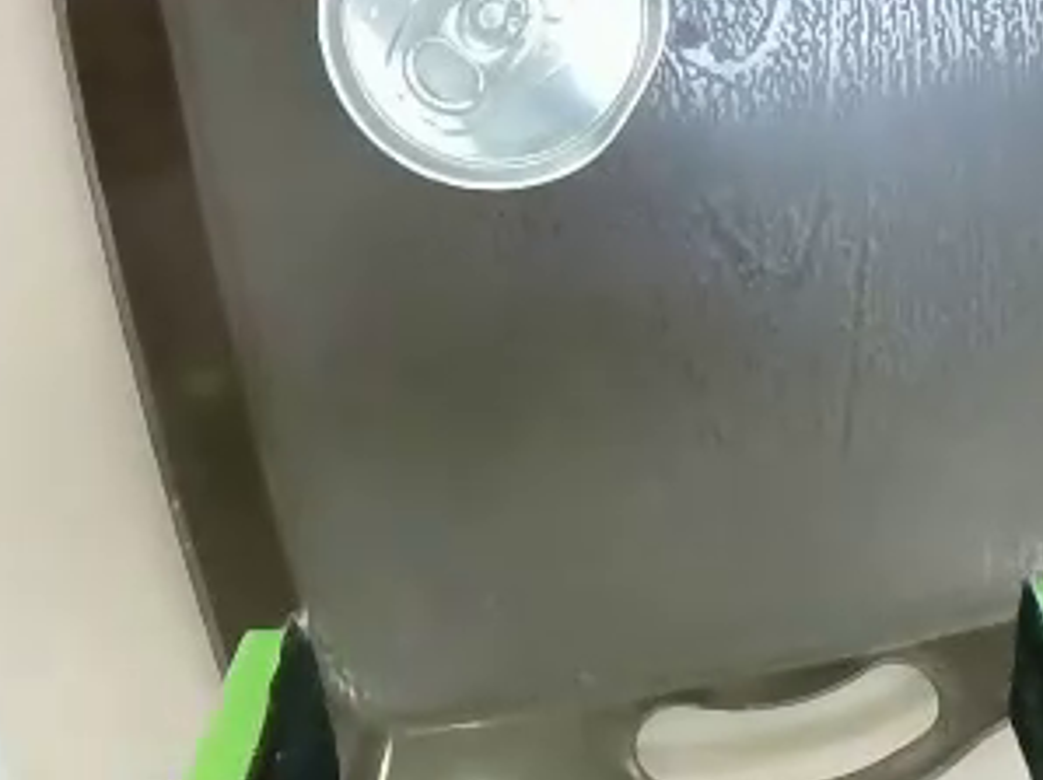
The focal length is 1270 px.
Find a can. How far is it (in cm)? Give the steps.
Location: (495, 8)
Endpoints: (320, 15), (666, 15)
Apparent span = 666 - 320 = 346 px
Physical span ≈ 5.2 cm
Distance = focal length · physical span / apparent span = 1270 · 5.2 / 346 = 19.1 cm
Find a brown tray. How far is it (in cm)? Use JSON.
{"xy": [729, 417], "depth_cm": 32.7}
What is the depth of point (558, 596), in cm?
33.5
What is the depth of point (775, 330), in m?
0.323
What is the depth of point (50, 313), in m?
0.317
